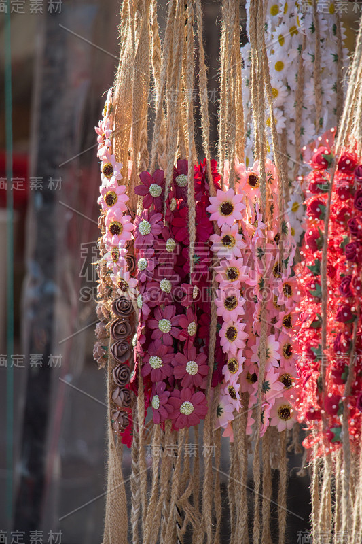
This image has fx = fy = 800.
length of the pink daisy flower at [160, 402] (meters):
0.035
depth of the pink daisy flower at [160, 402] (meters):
0.700
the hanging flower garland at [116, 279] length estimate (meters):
0.329
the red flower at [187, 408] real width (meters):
0.036
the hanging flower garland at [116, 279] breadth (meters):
0.033
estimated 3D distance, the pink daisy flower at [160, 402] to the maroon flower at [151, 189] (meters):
0.190
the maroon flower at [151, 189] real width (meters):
0.037
